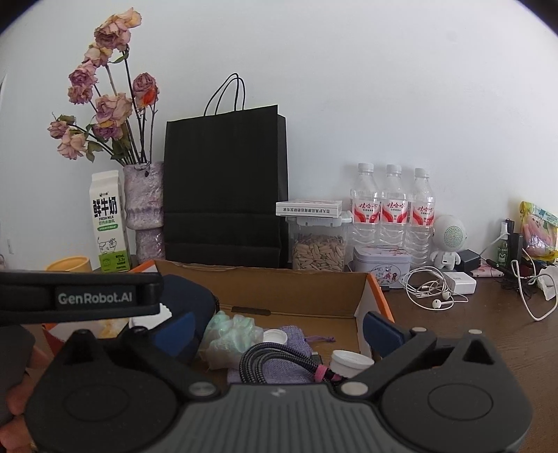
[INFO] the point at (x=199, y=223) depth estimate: 505 mm.
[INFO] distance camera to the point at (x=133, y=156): 488 mm.
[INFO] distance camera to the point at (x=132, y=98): 384 mm.
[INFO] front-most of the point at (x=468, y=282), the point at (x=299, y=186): The point at (x=468, y=282).
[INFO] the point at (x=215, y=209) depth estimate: 490 mm.
